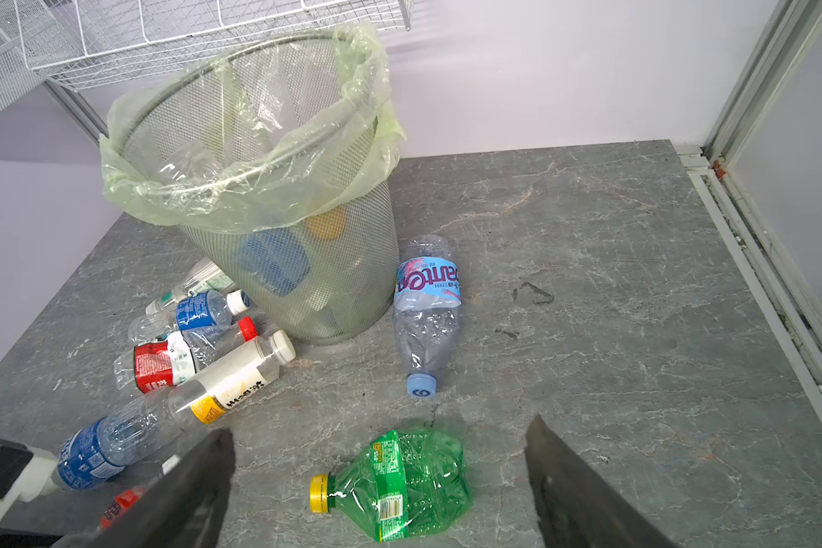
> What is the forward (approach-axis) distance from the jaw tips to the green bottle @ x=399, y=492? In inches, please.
~5.3 in
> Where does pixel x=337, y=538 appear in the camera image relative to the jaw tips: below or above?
below
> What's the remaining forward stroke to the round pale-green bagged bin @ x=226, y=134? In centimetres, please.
~40.0 cm
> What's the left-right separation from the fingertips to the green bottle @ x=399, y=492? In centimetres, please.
right: 2.1 cm
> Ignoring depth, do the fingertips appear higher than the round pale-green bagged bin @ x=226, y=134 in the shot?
no
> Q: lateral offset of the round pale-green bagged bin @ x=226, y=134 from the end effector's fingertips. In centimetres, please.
left: 19.2 cm
